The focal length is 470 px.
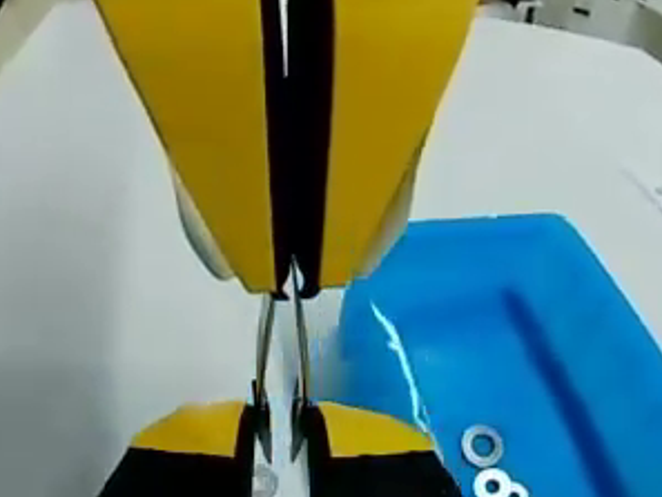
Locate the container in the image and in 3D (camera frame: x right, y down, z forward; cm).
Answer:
(578, 342), at (11.9, 4.8, 20.2)

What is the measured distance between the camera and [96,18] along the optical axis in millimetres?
469

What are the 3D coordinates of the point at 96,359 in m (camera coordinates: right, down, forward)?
(-0.098, 0.050, 0.180)

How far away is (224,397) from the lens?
0.181m

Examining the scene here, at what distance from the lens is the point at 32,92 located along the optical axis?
327 mm

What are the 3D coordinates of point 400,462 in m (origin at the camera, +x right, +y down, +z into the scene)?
(0.014, 0.041, 0.083)

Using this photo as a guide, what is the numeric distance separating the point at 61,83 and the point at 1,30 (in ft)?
9.557

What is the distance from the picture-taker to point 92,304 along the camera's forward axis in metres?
0.199

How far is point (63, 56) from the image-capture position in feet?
1.263

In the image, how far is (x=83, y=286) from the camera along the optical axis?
20.6cm

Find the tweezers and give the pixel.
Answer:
(302, 357)

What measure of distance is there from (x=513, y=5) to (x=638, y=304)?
2071 millimetres

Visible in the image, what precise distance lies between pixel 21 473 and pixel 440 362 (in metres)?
0.183

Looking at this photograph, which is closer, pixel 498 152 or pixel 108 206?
pixel 108 206

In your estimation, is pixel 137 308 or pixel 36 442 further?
pixel 137 308

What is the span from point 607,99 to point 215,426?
24.47 inches

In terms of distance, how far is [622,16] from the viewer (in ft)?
7.455

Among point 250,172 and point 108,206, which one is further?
point 108,206

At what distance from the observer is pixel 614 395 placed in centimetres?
17.8
